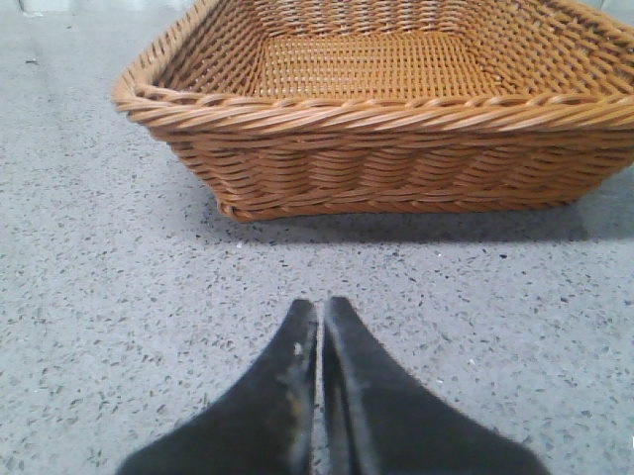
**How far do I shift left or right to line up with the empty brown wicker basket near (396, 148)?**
Probably 1.3 in right.

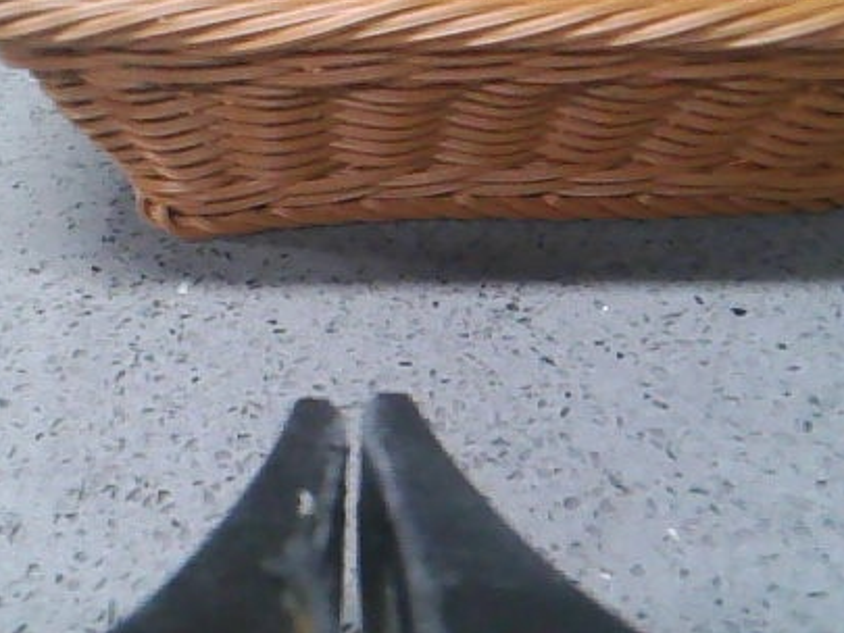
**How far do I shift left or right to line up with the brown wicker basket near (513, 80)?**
Probably 1.2 in right.

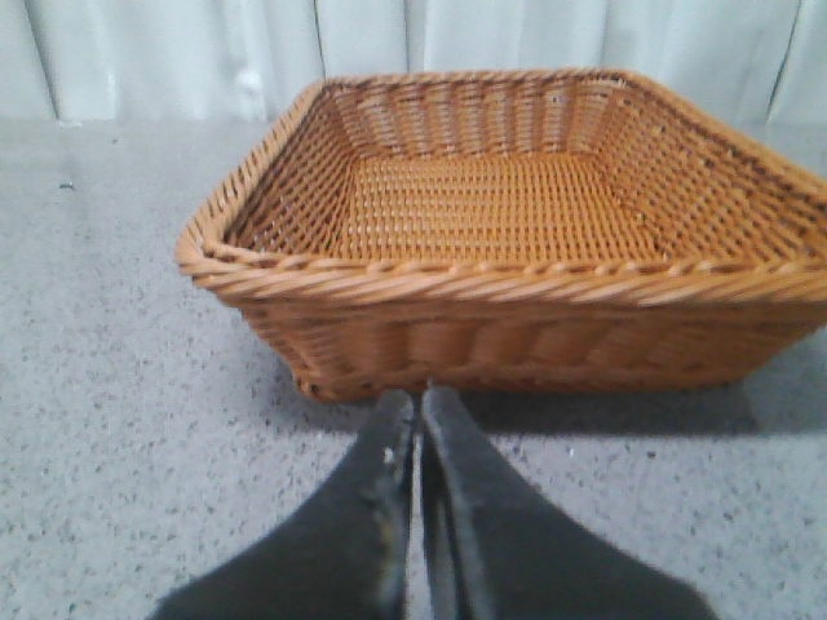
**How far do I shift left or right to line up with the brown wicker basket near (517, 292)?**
Probably 1.2 in right.

